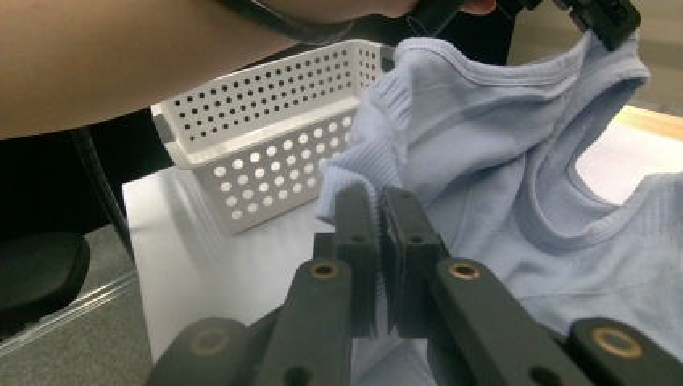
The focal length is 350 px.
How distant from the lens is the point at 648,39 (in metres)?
1.112

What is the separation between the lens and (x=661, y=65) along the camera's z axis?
1.122 m

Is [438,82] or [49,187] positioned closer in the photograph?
[438,82]

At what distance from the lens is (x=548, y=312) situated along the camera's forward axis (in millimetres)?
206

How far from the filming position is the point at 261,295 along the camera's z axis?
0.265 meters

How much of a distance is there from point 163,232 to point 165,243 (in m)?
0.019

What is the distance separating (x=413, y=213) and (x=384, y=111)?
64 mm

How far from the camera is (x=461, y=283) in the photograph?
66mm

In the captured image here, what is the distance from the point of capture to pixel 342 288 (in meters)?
0.065

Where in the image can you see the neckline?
(562, 169)

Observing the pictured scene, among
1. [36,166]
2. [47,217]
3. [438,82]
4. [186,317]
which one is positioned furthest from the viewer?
[47,217]

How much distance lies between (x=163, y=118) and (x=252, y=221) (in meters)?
0.145

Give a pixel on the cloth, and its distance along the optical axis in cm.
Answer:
(376, 139), 12.7 cm

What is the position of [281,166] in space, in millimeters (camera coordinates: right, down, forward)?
(-52, -23, 306)

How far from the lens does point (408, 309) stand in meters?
0.079

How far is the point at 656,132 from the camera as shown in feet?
1.308

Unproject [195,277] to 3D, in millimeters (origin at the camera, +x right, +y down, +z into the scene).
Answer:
(-120, 70, 289)

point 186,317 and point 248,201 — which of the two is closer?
point 186,317

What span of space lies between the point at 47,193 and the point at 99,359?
0.579 m
